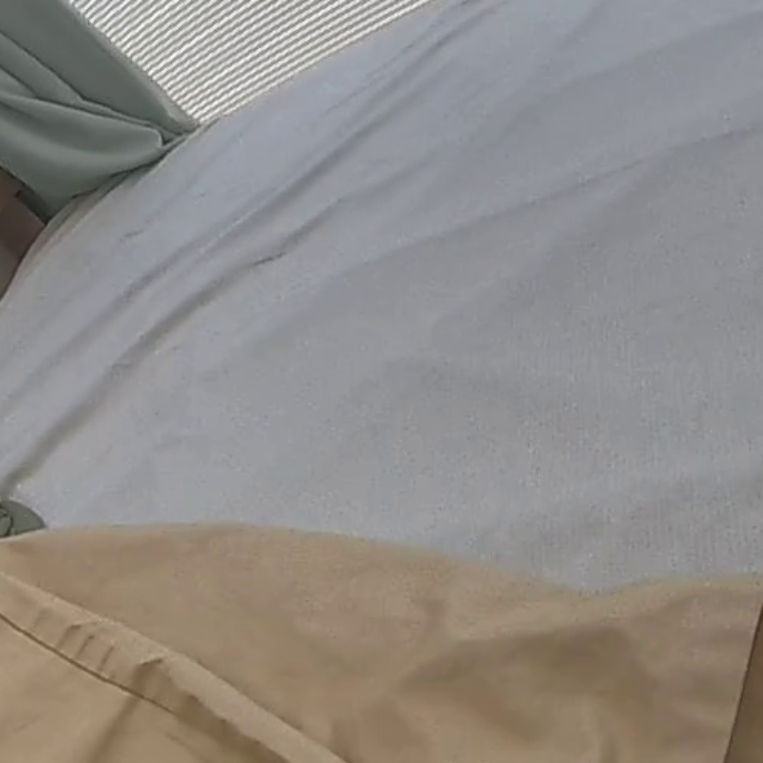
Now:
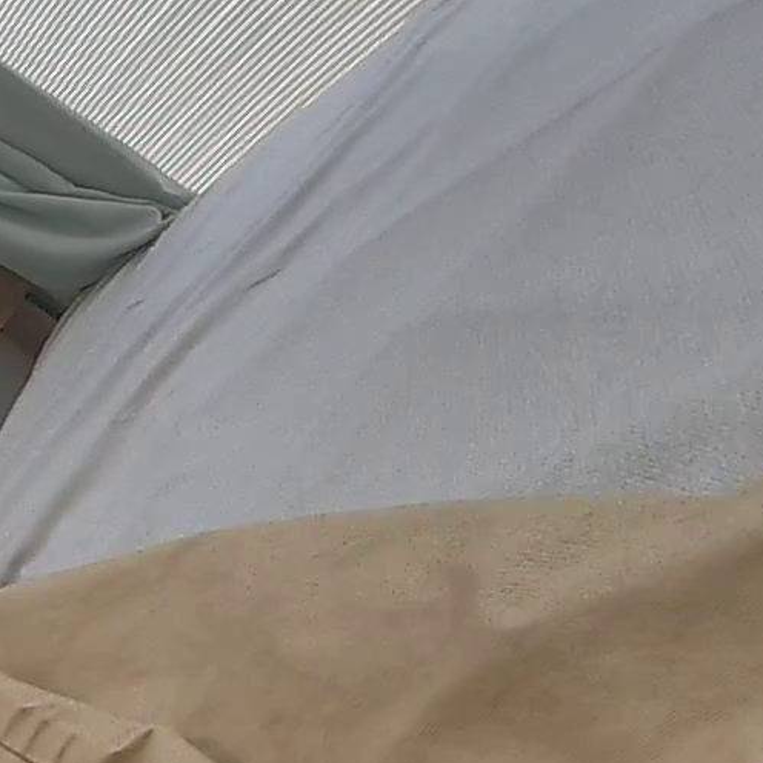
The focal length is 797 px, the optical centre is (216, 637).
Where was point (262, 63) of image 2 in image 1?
[283, 9]
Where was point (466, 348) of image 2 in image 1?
[438, 399]
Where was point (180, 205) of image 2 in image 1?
[183, 133]
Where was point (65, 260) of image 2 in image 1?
[61, 169]
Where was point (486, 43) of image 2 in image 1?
[502, 75]
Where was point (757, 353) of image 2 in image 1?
[639, 476]
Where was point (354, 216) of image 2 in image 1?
[358, 223]
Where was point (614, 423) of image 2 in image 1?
[533, 500]
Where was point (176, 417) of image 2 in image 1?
[177, 375]
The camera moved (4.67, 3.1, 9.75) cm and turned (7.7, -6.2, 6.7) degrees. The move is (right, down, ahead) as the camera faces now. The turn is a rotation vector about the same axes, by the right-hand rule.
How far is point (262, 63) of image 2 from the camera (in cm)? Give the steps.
Match in image 1: (283, 9)
Lens distortion: too large to triangulate
Estimated depth ≈ 103.8 cm
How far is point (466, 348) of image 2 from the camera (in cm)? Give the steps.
Match in image 1: (438, 399)
Lens distortion: too large to triangulate
Estimated depth ≈ 30.8 cm
